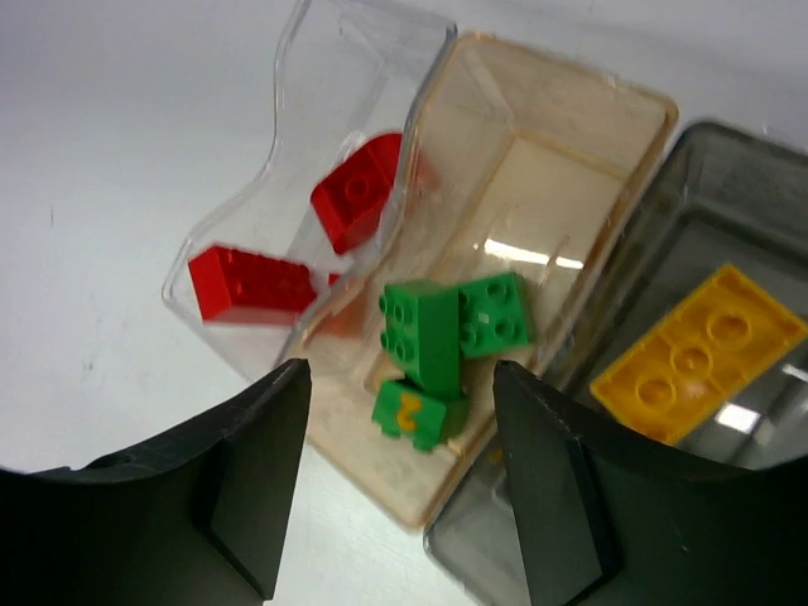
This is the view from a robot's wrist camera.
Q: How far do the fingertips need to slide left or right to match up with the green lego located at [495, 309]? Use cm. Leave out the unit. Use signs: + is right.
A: +3.9
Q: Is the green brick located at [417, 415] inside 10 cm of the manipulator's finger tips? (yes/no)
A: Yes
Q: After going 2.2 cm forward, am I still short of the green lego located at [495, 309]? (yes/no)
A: Yes
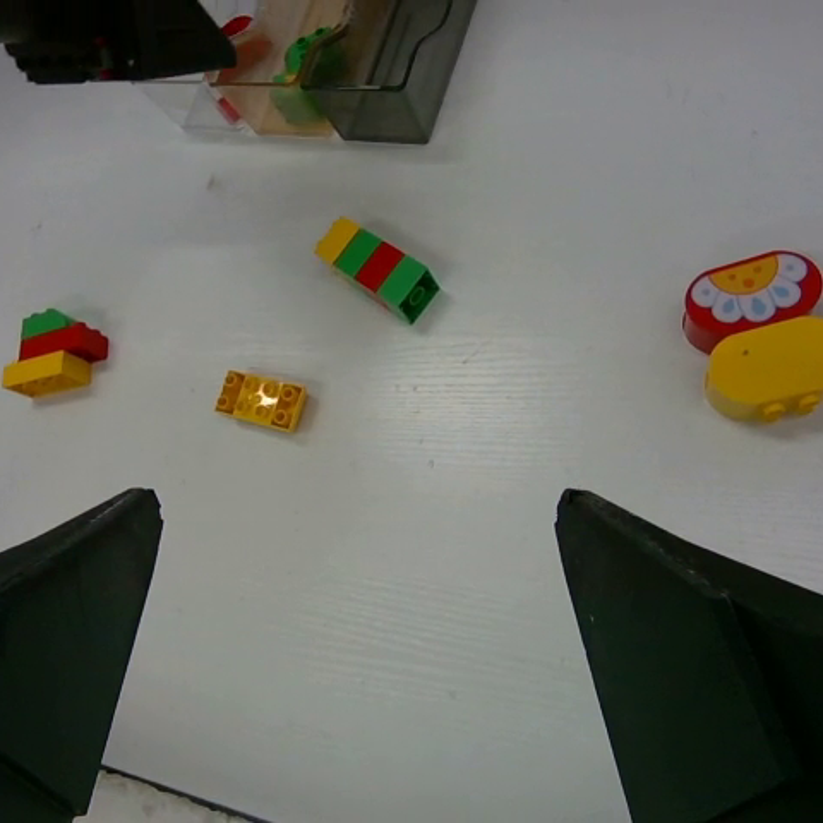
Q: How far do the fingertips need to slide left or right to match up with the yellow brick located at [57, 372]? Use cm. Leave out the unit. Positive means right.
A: -23.1
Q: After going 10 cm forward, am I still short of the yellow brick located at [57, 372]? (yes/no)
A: Yes
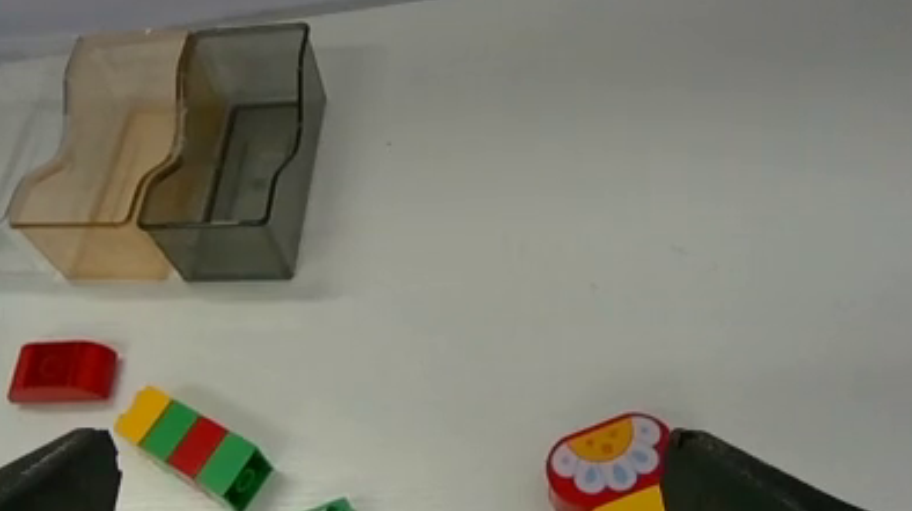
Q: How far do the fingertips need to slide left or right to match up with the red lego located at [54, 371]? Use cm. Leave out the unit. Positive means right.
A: -19.4
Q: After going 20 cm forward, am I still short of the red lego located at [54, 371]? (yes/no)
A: Yes
